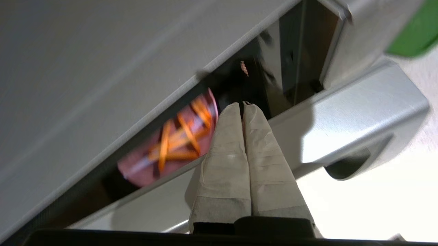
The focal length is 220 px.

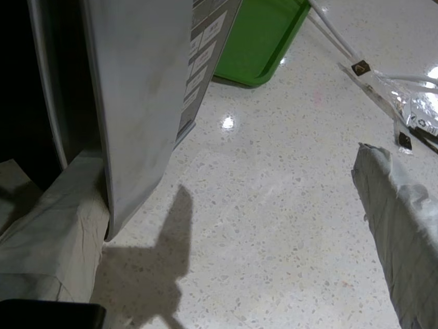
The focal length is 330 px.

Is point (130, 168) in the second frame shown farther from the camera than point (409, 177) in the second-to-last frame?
no
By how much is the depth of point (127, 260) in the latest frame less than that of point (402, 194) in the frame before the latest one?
7.1 cm
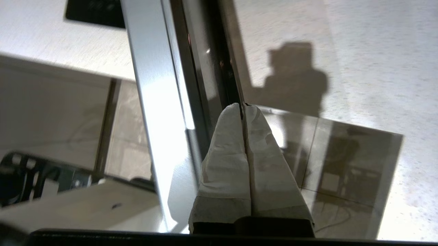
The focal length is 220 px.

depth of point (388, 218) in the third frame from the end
31.2 cm
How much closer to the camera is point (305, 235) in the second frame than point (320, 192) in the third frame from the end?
5.6 cm
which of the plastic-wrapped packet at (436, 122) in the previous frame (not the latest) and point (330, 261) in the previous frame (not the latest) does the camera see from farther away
the plastic-wrapped packet at (436, 122) in the previous frame (not the latest)
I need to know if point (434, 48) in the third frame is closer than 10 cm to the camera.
no
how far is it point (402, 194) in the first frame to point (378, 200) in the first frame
3.1 cm
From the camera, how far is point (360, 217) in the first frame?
32.2 cm
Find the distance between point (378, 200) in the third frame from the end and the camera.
31.8 cm
